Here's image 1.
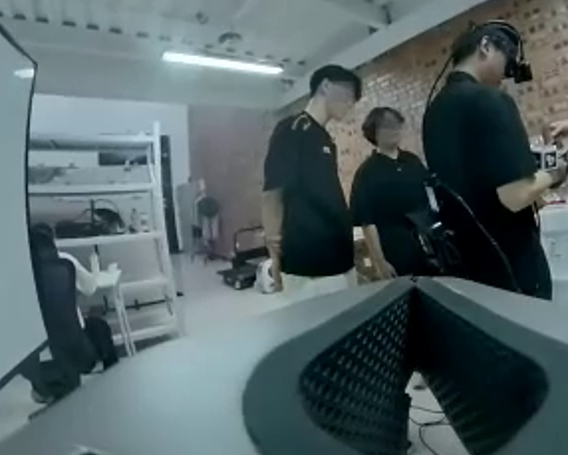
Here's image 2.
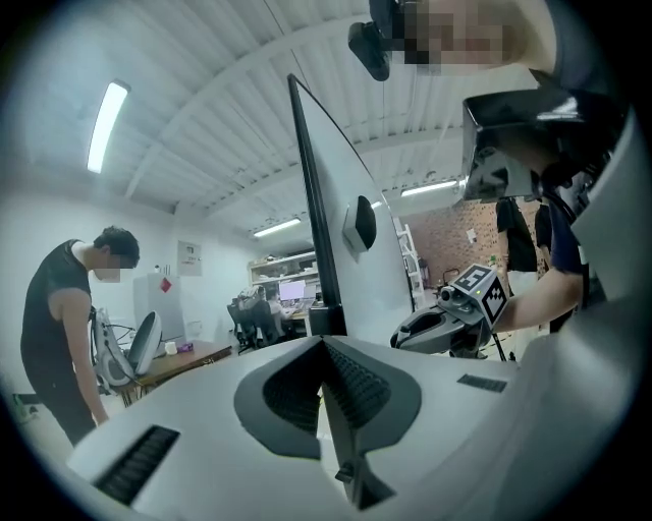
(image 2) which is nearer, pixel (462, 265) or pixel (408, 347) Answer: pixel (408, 347)
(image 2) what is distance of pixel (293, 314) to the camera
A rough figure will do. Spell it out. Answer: eight feet
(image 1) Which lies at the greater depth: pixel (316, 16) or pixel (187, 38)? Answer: pixel (187, 38)
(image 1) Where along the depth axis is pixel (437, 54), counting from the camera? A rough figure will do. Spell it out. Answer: seven feet
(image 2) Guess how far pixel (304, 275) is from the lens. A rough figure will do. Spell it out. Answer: twelve feet
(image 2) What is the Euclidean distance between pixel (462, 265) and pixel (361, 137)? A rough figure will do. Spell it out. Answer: thirteen feet
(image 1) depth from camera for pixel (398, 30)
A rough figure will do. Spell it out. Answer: eight feet
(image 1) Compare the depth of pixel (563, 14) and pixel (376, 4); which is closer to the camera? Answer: pixel (563, 14)
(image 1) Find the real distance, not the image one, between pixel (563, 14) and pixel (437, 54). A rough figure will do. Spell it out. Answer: four feet
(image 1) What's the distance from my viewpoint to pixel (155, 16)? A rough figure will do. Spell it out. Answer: eight feet
